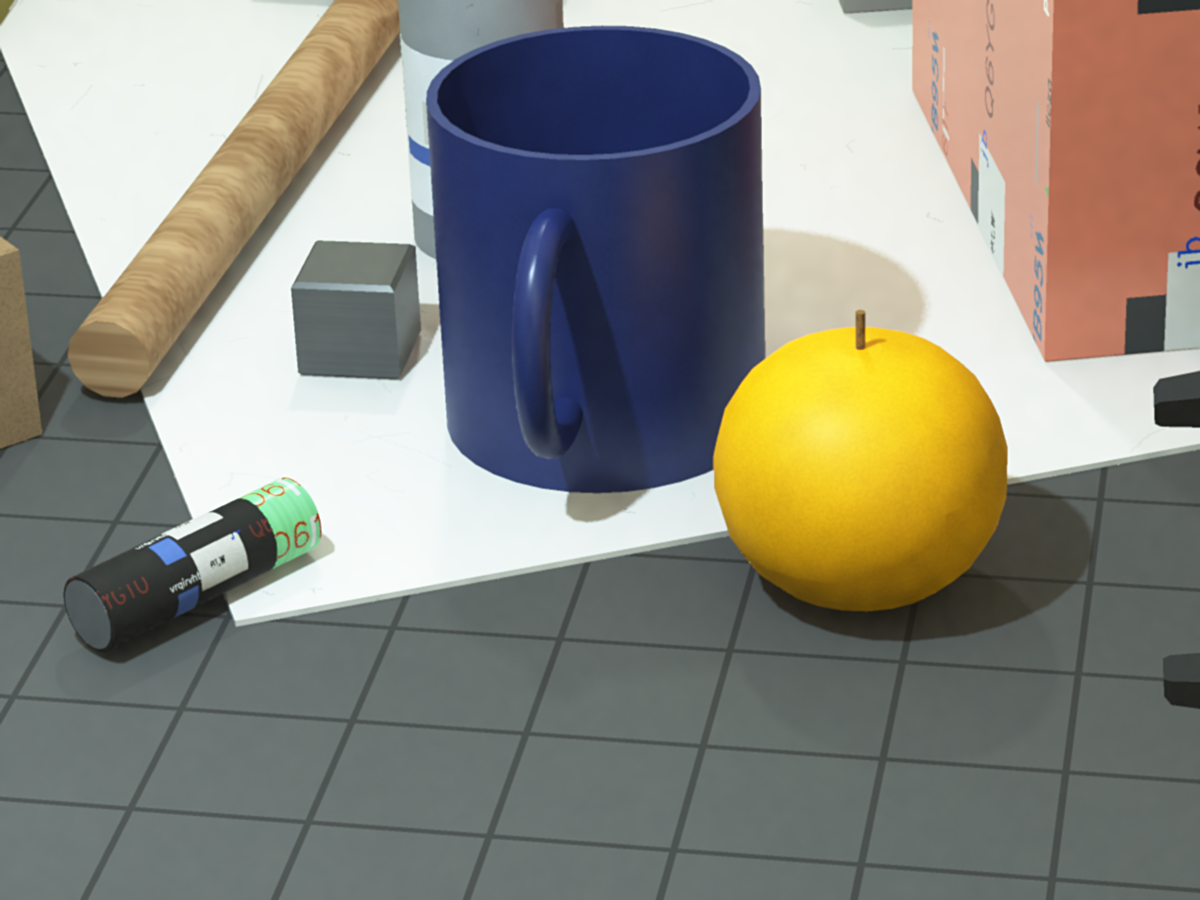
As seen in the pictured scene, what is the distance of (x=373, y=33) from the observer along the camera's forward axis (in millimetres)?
1246

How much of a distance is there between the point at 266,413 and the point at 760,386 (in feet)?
0.602

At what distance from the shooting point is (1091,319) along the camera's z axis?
1.055 m

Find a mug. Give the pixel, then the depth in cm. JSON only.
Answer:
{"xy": [596, 252], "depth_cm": 96.8}

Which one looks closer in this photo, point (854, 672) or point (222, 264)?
point (854, 672)

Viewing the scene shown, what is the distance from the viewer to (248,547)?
3.136ft

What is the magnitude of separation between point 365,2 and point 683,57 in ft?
0.837

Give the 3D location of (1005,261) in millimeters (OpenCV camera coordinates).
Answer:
(122, -57, 1102)

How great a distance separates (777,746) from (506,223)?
0.167 m

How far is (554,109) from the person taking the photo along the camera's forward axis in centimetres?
104.1

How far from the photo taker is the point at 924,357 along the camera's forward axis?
0.925 metres

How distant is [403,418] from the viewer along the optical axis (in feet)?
3.428

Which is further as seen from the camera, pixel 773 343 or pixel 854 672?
pixel 773 343

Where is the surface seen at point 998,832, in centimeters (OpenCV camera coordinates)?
(9.3, 9.0, 86.0)

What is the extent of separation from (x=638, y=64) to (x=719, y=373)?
9.7 cm

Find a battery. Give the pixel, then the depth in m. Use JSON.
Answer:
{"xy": [192, 564], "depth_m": 0.945}

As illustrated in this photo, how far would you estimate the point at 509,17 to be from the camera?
109.0cm

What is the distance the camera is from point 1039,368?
1057mm

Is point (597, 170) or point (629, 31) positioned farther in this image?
point (629, 31)
